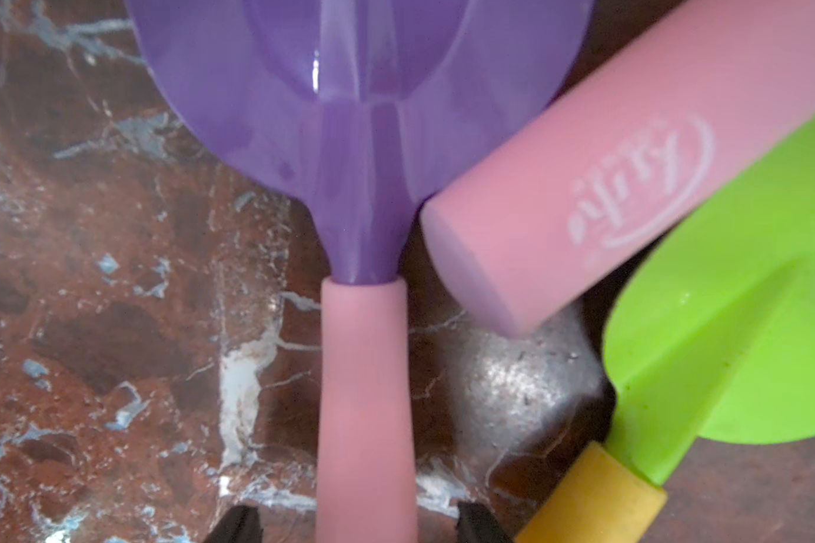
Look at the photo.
[request] Horizontal direction for moving the purple shovel at column 348, row 69 to the lime-green shovel at column 764, row 333? (left/right)
[reply] right
[request] Answer down or up: on screen, which way is the lime-green shovel at column 764, row 333 from the purple shovel at column 348, row 69?
[reply] down
